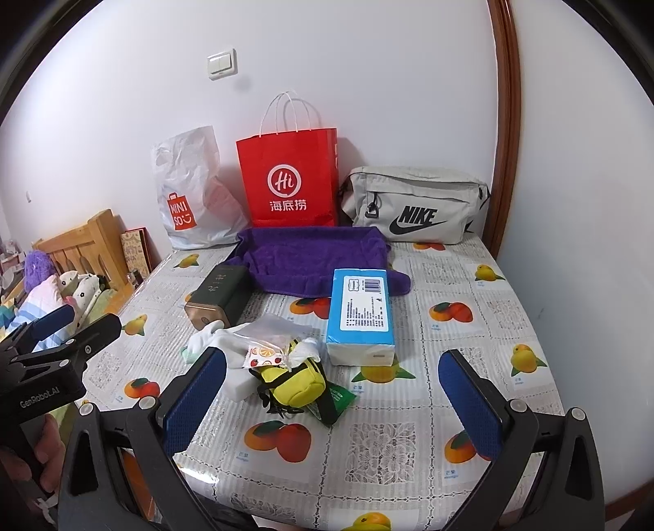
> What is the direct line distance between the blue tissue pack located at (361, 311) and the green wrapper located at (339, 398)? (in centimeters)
Somewhere around 12.4 cm.
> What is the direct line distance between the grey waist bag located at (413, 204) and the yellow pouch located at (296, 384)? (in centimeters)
Somewhere around 46.7 cm.
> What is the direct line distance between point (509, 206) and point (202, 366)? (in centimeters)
Somewhere around 81.4 cm.
